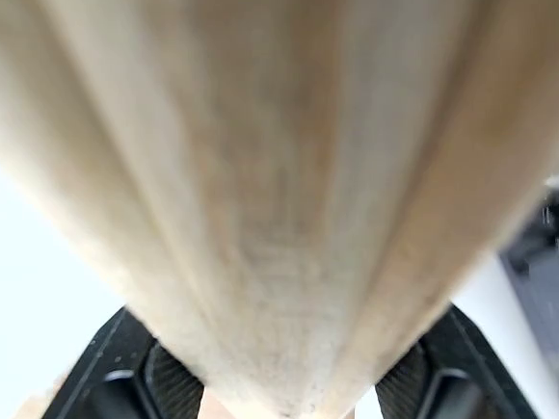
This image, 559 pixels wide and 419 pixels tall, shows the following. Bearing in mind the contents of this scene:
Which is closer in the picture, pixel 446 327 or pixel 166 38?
pixel 166 38

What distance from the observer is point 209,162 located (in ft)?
0.13

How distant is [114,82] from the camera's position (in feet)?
0.12

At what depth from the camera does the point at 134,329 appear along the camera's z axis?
0.185ft

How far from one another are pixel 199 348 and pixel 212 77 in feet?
0.17

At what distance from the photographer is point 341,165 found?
39 millimetres

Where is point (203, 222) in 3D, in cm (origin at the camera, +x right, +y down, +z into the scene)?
(-1.1, 0.2, 4.4)

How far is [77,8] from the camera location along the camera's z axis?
0.03 meters

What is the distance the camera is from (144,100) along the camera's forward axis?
0.04 m

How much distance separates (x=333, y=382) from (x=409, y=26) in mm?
66

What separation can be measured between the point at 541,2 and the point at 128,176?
0.05 metres

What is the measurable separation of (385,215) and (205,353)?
4.7 centimetres

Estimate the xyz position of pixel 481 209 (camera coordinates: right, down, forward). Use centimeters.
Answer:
(2.9, 0.0, 4.3)

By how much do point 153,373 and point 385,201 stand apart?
0.168 feet

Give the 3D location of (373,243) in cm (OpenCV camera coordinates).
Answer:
(1.4, 0.5, 4.5)

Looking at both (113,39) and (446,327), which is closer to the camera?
(113,39)

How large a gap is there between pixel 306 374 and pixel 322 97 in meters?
0.06

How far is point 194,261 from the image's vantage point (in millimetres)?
48

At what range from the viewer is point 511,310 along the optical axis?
0.34 m

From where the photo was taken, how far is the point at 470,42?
34 mm

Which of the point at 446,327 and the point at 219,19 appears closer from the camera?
the point at 219,19
